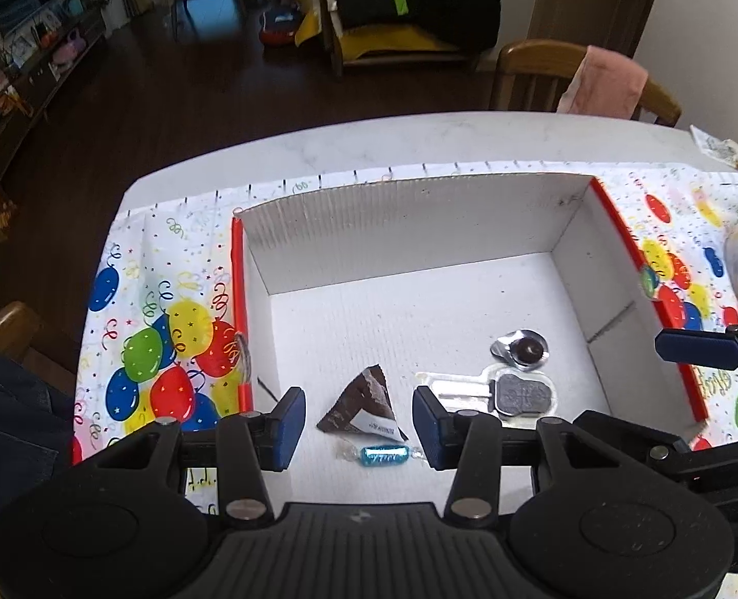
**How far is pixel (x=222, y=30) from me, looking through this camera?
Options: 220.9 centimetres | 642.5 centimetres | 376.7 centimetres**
220.9 centimetres

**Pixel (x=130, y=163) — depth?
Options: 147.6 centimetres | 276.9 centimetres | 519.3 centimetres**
147.6 centimetres

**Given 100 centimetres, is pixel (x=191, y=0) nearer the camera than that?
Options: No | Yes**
No

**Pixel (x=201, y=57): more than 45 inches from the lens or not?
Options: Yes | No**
Yes

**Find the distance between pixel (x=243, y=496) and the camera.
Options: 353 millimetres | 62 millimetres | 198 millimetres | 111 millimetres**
62 millimetres

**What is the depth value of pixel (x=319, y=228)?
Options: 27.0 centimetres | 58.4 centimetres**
27.0 centimetres

